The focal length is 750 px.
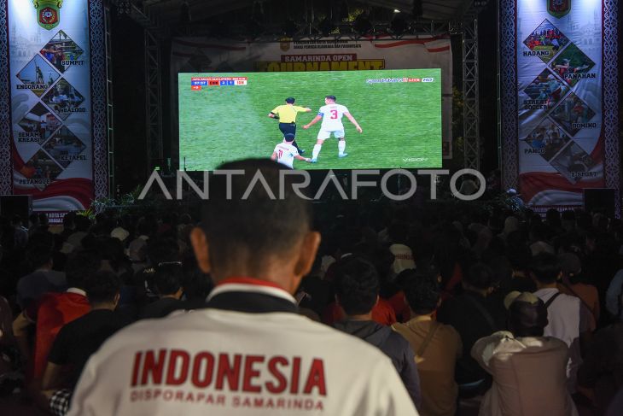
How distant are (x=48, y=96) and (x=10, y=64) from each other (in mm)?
953

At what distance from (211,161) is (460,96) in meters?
6.01

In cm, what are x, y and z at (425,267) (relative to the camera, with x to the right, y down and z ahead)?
(72, 38, 477)

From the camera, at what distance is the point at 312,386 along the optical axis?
1.24 m

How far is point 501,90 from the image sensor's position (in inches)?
575

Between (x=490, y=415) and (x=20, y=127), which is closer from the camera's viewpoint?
(x=490, y=415)

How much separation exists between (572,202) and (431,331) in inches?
460

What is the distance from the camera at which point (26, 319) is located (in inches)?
175

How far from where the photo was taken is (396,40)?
1516 centimetres

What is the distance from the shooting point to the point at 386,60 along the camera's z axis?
600 inches

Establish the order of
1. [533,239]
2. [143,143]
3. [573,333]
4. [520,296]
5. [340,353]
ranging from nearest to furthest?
[340,353]
[520,296]
[573,333]
[533,239]
[143,143]

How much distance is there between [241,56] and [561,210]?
22.9 ft

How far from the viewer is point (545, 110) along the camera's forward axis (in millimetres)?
14336

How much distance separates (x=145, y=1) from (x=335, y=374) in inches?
541

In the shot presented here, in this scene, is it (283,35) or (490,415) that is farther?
(283,35)

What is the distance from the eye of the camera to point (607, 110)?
1432cm

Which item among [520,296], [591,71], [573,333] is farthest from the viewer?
[591,71]

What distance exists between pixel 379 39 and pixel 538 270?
1163 centimetres

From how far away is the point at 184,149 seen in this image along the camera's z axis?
15.2m

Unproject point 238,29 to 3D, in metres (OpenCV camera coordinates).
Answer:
(-1.46, -3.58, 15.12)

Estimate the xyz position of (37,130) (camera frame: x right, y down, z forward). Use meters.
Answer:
(-5.21, -1.48, 14.33)

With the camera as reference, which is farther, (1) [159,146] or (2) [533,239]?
(1) [159,146]

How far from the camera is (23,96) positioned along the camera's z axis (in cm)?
1430
